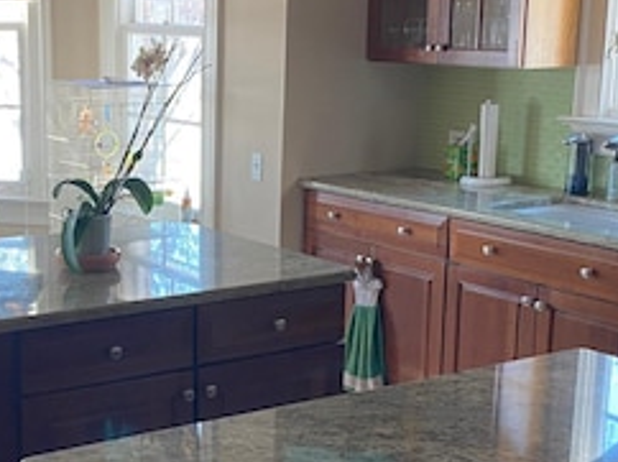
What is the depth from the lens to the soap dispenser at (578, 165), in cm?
455.5
